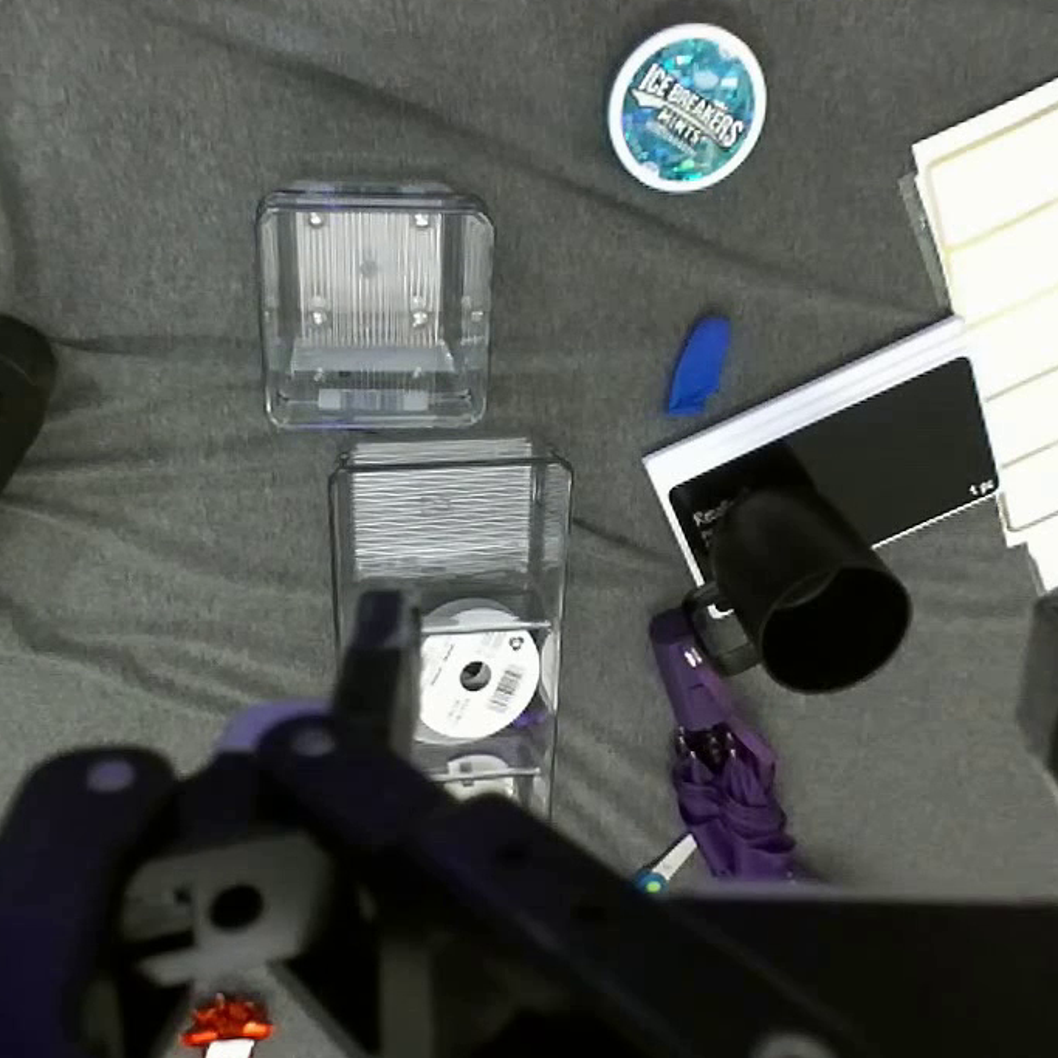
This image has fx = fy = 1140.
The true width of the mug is 8.2 centimetres.
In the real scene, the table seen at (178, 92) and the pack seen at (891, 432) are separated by 43.6 centimetres, point to point.
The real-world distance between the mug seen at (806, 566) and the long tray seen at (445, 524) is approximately 21.1 centimetres.
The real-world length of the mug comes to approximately 12.4 centimetres.
